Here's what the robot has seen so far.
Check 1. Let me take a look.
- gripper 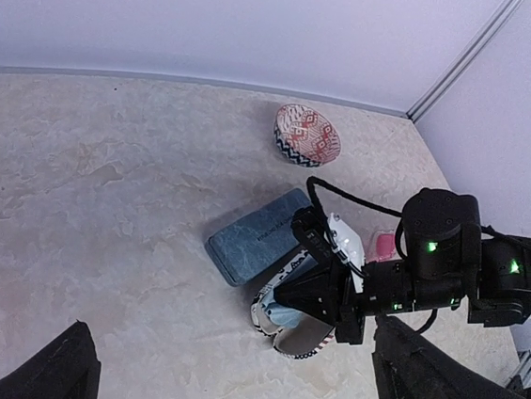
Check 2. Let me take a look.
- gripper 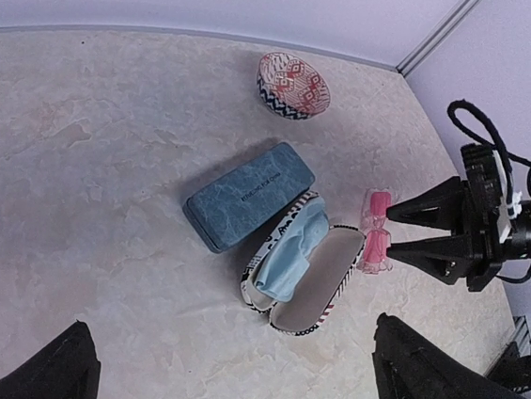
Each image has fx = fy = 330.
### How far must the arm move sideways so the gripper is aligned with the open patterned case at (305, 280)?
Right by 84 mm

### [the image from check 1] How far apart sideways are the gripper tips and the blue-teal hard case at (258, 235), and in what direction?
Right by 33 mm

